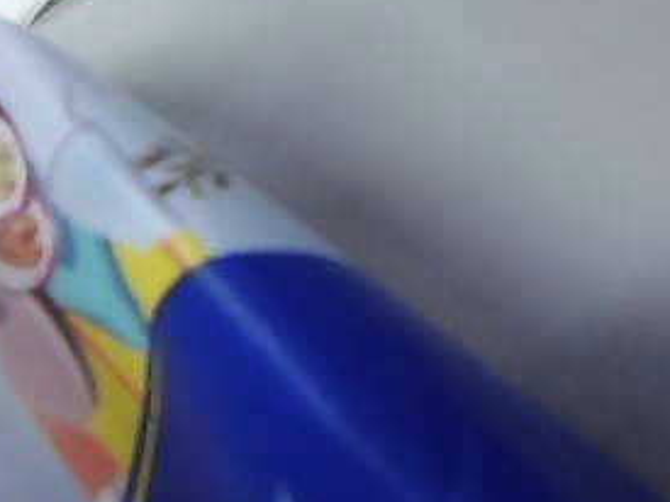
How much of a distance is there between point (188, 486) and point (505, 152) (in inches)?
2.82

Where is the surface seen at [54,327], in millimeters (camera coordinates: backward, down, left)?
(-106, 7, 27)

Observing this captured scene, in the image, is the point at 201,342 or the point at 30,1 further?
the point at 30,1

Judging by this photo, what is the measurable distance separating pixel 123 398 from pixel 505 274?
0.057 metres

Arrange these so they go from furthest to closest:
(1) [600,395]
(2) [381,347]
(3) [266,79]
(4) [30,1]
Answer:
(4) [30,1]
(3) [266,79]
(1) [600,395]
(2) [381,347]

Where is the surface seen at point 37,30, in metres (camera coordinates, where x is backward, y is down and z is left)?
(-0.209, -0.041, 0.056)

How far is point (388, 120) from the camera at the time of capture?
0.158 m

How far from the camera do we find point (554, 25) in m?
0.150

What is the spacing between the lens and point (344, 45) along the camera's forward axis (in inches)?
6.61

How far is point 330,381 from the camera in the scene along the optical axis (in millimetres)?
86

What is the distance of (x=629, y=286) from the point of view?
130mm

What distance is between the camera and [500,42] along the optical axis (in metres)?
0.153

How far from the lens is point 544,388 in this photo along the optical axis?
5.12 inches

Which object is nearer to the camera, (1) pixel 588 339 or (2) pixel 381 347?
(2) pixel 381 347

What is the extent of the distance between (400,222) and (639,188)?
0.104 feet

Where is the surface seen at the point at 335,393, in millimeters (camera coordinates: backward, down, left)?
(-85, 11, 0)

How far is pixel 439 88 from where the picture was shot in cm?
15.5

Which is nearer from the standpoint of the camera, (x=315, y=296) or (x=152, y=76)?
(x=315, y=296)

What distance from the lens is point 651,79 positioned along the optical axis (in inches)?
5.50

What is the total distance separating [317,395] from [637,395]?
0.052 m

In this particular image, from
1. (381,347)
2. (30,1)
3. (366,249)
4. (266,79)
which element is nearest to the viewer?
(381,347)

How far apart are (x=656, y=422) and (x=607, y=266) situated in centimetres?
2.0
